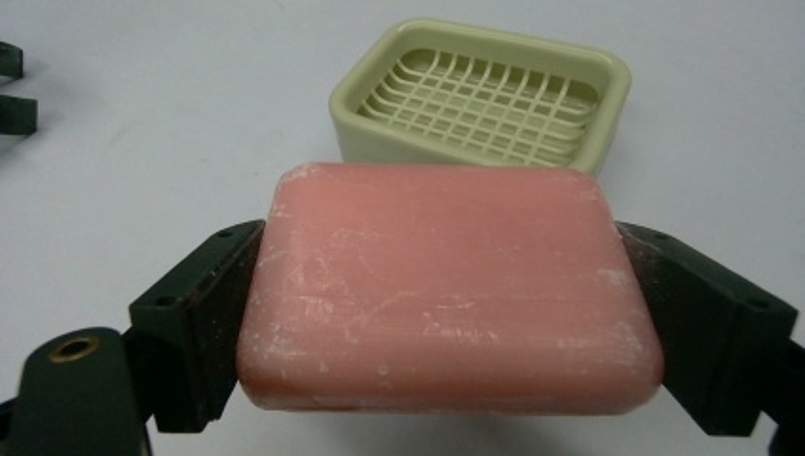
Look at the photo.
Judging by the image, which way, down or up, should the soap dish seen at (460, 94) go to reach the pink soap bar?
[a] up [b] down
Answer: b
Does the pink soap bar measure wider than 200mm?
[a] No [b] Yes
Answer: a
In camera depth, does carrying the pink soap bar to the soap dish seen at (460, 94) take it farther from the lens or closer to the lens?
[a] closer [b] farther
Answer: b
